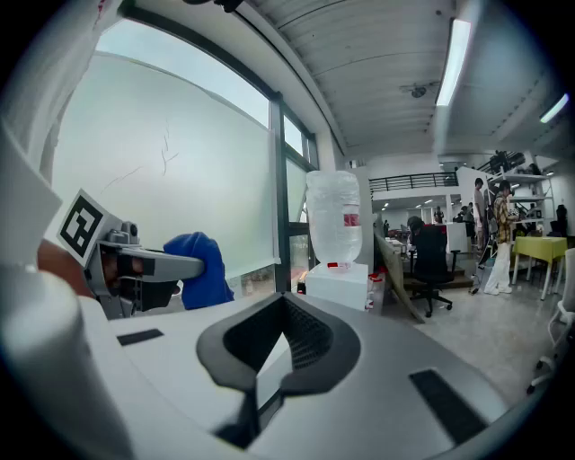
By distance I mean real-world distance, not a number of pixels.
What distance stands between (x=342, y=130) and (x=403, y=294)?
2.762m

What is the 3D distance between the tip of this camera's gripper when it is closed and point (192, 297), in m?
0.132

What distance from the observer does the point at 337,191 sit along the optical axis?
550 millimetres

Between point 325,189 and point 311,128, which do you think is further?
point 311,128

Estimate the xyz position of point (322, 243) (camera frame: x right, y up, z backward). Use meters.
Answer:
(0.150, -0.066, -0.571)

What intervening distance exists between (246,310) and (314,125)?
239.6 cm

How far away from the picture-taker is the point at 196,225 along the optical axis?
65.0cm

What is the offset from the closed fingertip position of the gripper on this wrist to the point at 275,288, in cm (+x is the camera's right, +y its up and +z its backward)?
(-9.8, -48.4, -102.3)

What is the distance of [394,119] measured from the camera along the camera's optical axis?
64.14 inches

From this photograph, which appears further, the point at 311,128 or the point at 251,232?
the point at 311,128

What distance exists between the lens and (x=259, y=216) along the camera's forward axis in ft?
3.446

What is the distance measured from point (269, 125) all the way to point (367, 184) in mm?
1345

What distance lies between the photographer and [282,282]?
3.590 ft

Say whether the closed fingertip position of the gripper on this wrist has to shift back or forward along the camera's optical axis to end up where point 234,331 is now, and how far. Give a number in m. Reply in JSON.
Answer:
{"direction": "back", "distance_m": 0.048}

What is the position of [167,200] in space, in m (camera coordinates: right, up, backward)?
(-0.575, 0.130, -0.521)

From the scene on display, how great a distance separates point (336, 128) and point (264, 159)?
1718 millimetres

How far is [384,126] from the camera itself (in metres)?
1.846

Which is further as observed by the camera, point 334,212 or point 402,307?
point 402,307

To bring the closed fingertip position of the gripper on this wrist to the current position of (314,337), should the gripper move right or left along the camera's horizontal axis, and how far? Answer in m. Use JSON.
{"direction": "right", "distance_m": 0.024}

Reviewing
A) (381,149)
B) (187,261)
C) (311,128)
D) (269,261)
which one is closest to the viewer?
(187,261)

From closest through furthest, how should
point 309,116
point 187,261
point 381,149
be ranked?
point 187,261, point 309,116, point 381,149

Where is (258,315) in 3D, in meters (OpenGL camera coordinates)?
(-0.018, -0.055, -0.076)

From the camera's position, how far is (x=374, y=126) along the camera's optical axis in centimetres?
191.9

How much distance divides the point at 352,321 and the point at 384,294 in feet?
6.583

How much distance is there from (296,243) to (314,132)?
1816mm

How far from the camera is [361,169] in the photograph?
5.205 feet

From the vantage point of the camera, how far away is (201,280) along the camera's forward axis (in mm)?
157
